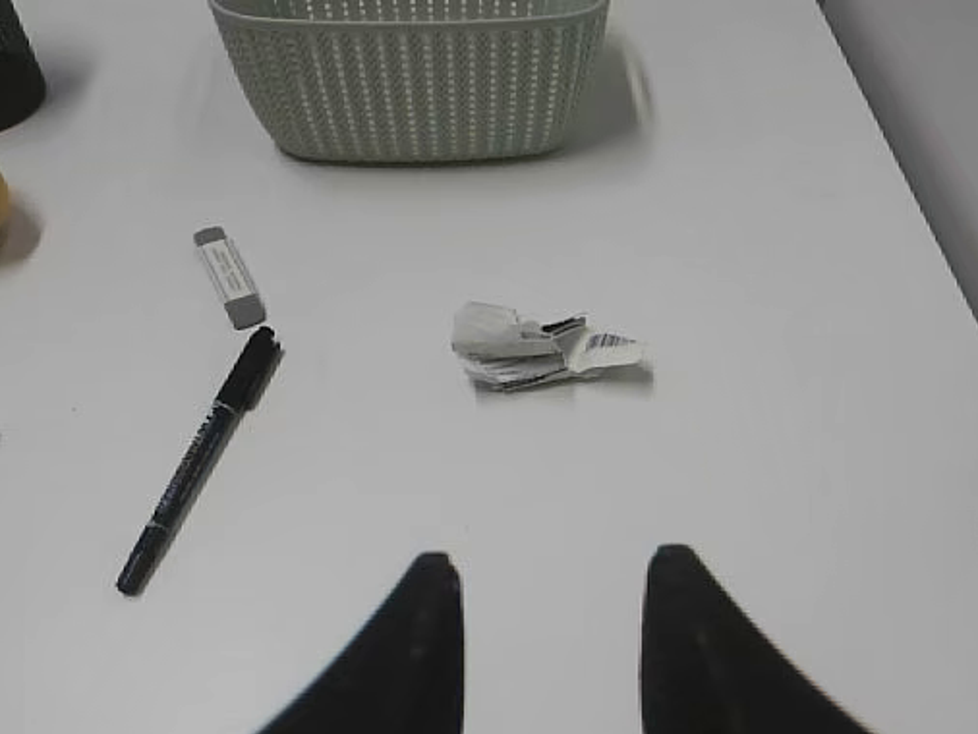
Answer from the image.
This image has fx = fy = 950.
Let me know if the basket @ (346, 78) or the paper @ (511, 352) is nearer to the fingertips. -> The paper.
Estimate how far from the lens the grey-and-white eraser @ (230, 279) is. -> I'd estimate 0.439 meters.
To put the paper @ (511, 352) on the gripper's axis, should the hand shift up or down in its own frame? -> Go down.
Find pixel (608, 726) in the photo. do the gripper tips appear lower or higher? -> The gripper tips are higher in the photo.
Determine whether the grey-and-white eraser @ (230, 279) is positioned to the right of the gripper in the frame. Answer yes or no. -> no
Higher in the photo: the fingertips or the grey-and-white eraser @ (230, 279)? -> In the photo, the grey-and-white eraser @ (230, 279) appears higher than the fingertips.
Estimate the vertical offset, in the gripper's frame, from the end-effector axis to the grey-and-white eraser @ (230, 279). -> It's 0.046 meters down in the gripper's frame.
